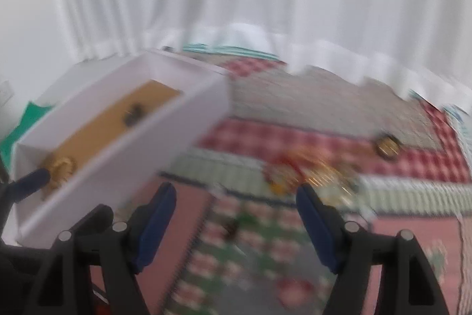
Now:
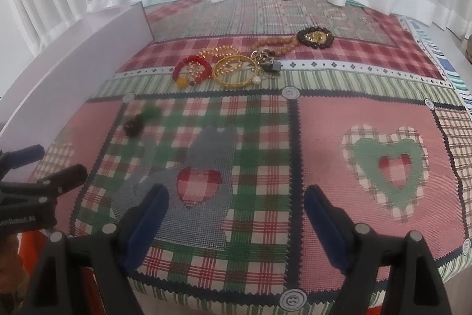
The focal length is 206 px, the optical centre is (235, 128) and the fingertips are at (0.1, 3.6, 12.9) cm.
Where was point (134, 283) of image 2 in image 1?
out of view
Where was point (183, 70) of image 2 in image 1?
[275, 172]
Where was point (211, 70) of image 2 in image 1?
[305, 179]
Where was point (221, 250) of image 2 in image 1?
out of view
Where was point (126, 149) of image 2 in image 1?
[221, 251]
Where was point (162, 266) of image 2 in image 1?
out of view
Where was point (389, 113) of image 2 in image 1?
[430, 229]
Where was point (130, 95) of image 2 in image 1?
[217, 186]
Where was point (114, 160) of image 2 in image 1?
[209, 260]
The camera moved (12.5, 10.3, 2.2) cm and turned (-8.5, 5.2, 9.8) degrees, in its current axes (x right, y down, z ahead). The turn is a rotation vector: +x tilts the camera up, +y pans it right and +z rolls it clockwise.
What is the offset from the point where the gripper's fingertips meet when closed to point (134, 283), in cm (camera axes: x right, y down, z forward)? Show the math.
Same point in image 1: out of view, so can't triangulate
Depth ≈ 13.8 cm
Right of the camera ≈ -9.7 cm
Down from the camera ≈ 14.8 cm
Offset = (right, down, depth) - fingertips = (-9.7, 14.8, 13.8) - (0.1, 3.6, 12.9) = (-9.8, 11.2, 0.9) cm
Would the fingertips close on that exact spot? no
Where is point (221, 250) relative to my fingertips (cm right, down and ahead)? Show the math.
Same point in image 1: out of view, so can't triangulate
Depth ≈ 15.8 cm
Right of the camera ≈ -1.2 cm
Down from the camera ≈ 10.6 cm
Offset = (right, down, depth) - fingertips = (-1.2, 10.6, 15.8) - (0.1, 3.6, 12.9) = (-1.3, 7.0, 2.9) cm
Would the fingertips close on that exact spot? no
